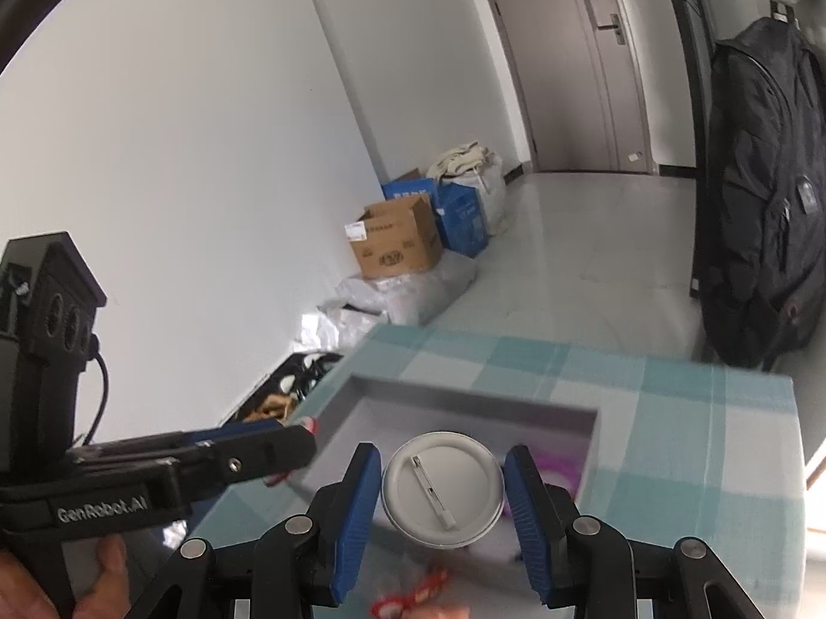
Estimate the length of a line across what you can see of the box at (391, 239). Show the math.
Real size: about 29.4 cm
Opposite edges: (353, 250), (436, 227)
Apparent size = sqrt((436 - 353)^2 + (250 - 227)^2) = 86 px
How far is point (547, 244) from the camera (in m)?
1.416
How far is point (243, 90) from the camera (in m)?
0.756
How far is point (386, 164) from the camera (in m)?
1.359
